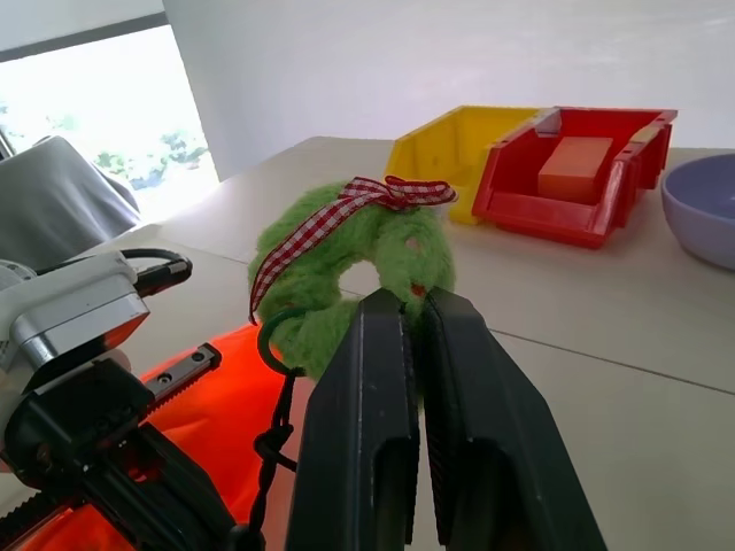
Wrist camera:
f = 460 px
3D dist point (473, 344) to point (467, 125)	58 cm
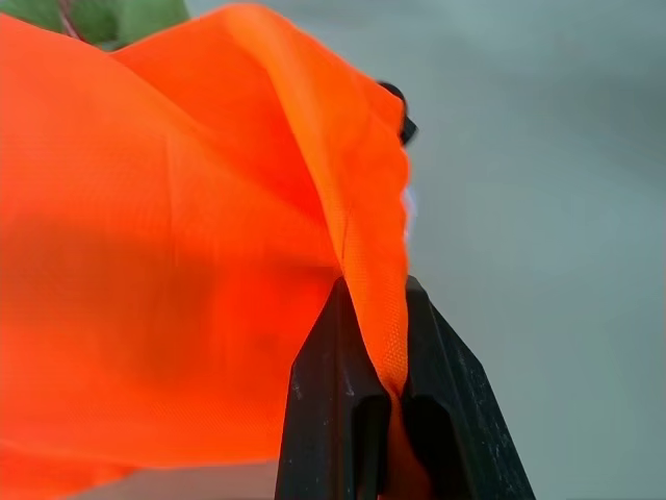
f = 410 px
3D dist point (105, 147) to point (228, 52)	4 cm
